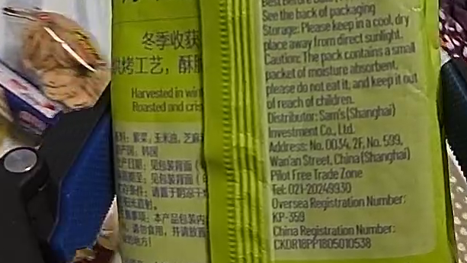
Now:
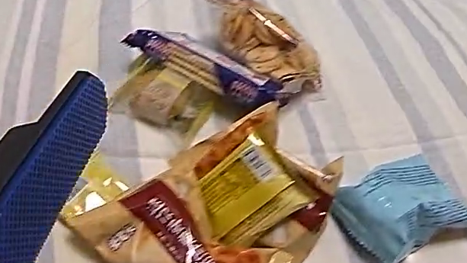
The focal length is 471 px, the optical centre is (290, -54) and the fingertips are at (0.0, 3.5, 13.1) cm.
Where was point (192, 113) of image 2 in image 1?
out of view
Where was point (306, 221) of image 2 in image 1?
out of view
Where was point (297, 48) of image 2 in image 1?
[94, 74]
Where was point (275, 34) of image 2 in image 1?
[71, 58]
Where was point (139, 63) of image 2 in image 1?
out of view
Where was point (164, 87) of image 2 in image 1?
out of view
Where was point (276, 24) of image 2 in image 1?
[74, 45]
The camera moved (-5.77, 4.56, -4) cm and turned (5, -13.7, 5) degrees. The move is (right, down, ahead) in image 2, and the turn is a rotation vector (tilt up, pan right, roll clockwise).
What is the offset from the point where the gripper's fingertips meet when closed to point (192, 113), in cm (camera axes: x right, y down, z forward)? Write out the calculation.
Same point in image 1: out of view, so can't triangulate
Estimated depth ~ 30.6 cm
Right of the camera ~ -6.8 cm
Down from the camera ~ 11.6 cm
From the fingertips = (right, down, depth) - fingertips = (-6.8, 11.6, 30.6) - (0.0, 3.5, 13.1) = (-6.8, 8.1, 17.5) cm
If I closed now, would that point be between the fingertips? no
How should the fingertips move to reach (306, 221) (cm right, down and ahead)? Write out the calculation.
Same point in image 1: out of view, so can't triangulate
Estimated depth ~ 23.8 cm
Right of the camera ~ 0.9 cm
Down from the camera ~ 15.9 cm
From the fingertips = (right, down, depth) - fingertips = (0.9, 15.9, 23.8) - (0.0, 3.5, 13.1) = (0.9, 12.4, 10.7) cm
If I closed now, would that point be between the fingertips? no
